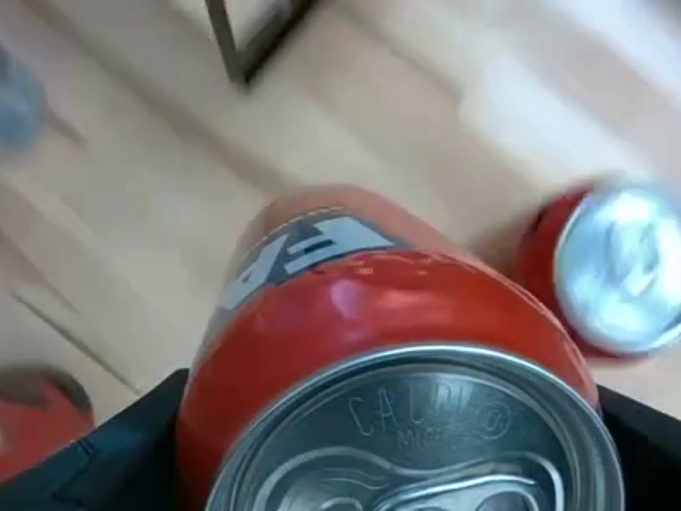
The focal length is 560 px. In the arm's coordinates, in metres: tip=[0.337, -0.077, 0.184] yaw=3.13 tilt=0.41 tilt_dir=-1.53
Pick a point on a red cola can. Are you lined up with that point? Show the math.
Red cola can: pixel (398, 456)
Where the gripper would land: (395, 400)
Gap right in the picture ≈ -0.003 m
Gap up in the picture ≈ -0.002 m
Picture right, in the arm's axes = (cos(yaw), sin(yaw)) = (cos(3.13), sin(3.13)) = (-1.000, 0.012)
Picture up, in the arm's axes = (-sin(yaw), cos(yaw)) = (-0.012, -1.000)
Move = gap right × picture right + gap up × picture up = -0.003 × (-1.000, 0.012) + (-0.002) × (-0.012, -1.000) = (0.003, 0.002) m
New position = tip + move = (0.337, -0.077) + (0.003, 0.002) = (0.340, -0.075) m
Distance to move = √(0.003² + 0.002²) = 0.004 m
Lined up (within 0.02 m)? 0.004 < 0.02, so yes
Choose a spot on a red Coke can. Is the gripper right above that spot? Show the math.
Red Coke can: pixel (614, 264)
Where the gripper would land: (395, 400)
Gap right in the picture ≈ 0.076 m
Gap up in the picture ≈ 0.035 m
Picture right, in the arm's axes = (cos(yaw), sin(yaw)) = (cos(3.13), sin(3.13)) = (-1.000, 0.012)
Picture up, in the arm's axes = (-sin(yaw), cos(yaw)) = (-0.012, -1.000)
Move = gap right × picture right + gap up × picture up = 0.076 × (-1.000, 0.012) + 0.035 × (-0.012, -1.000) = (-0.076, -0.034) m
New position = tip + move = (0.337, -0.077) + (-0.076, -0.034) = (0.261, -0.111) m
Distance to move = √((-0.076)² + (-0.034)²) = 0.083 m
Lined up (within 0.02 m)? 0.083 ≥ 0.02, so no
